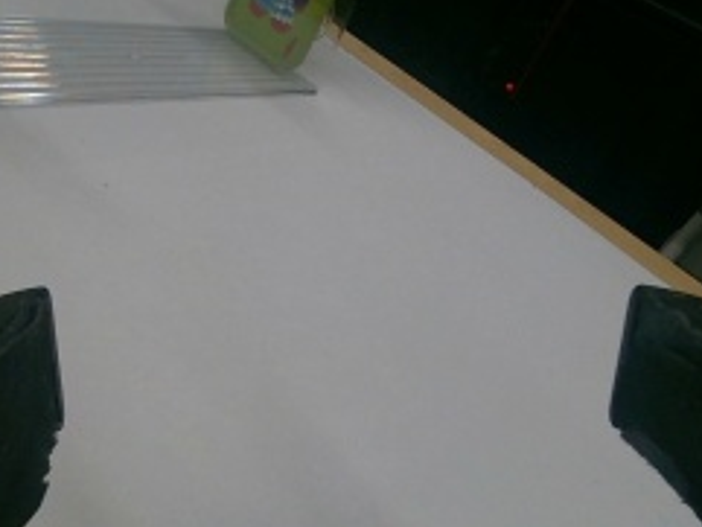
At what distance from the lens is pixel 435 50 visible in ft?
5.134

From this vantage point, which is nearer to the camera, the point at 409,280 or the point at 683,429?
the point at 683,429

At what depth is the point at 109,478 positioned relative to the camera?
0.570 feet

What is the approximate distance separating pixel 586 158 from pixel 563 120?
0.145 metres

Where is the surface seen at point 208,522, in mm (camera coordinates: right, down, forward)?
(-41, 75, 177)

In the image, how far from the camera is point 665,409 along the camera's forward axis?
3.47 inches

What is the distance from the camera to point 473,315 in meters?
0.315

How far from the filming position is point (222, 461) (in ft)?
0.637

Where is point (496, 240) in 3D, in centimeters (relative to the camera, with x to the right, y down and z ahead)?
(8.5, -1.4, 38.7)

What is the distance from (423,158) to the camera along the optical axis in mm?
437

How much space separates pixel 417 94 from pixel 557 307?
0.302 m

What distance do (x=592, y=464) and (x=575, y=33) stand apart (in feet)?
5.999

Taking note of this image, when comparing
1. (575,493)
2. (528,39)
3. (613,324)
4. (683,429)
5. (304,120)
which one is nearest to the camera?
(683,429)

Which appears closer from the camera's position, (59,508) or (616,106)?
(59,508)

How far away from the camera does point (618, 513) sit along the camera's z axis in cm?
25.2

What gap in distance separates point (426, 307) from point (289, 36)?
23.3 cm

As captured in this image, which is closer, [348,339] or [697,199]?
[348,339]

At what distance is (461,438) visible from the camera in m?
0.248

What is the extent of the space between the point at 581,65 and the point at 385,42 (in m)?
0.605

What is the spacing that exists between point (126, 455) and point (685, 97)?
170.4cm

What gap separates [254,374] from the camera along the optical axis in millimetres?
228

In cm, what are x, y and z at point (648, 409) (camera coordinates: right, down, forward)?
(4.0, 2.0, 9.1)

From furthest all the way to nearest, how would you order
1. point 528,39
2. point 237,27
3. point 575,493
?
point 528,39 → point 237,27 → point 575,493
